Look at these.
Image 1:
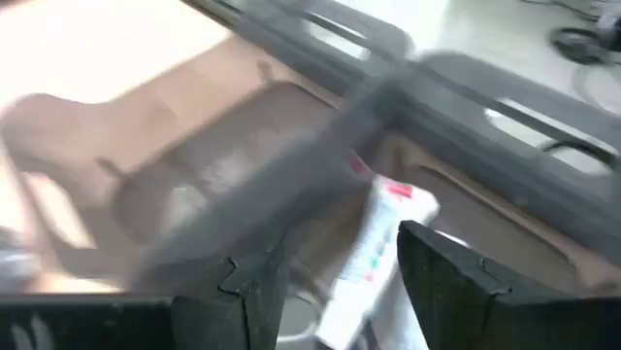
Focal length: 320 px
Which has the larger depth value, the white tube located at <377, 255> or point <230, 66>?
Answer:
I'd go with point <230, 66>.
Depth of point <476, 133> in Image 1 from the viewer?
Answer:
It's roughly 181 millimeters from the lens.
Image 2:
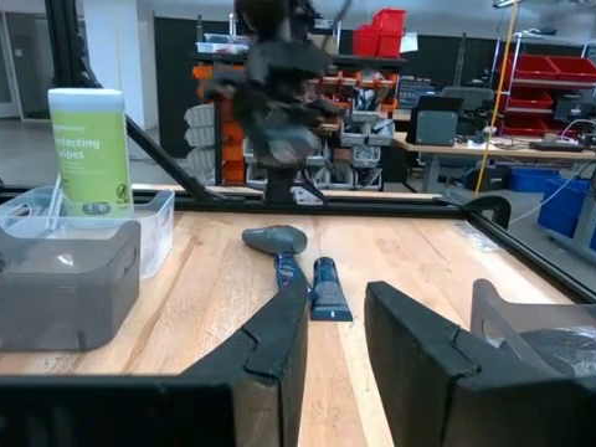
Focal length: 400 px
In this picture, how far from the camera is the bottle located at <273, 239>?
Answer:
562 millimeters from the camera.
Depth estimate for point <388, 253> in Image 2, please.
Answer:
I'd estimate 596 millimeters.
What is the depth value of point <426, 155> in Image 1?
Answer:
Looks like 216 millimeters.
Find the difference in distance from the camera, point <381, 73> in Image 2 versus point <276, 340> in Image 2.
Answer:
2083 millimeters farther.
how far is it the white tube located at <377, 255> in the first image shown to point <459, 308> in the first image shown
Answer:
~96 millimeters
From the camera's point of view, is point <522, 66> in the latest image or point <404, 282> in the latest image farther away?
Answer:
Point <522, 66> in the latest image is further.
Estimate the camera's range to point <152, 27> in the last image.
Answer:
I'd say 3870 millimeters.
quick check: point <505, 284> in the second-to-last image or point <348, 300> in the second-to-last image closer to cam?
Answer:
Point <505, 284> in the second-to-last image is in front.
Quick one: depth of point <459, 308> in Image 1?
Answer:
Roughly 67 millimeters from the viewpoint.
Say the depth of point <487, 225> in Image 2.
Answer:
Approximately 705 millimeters.
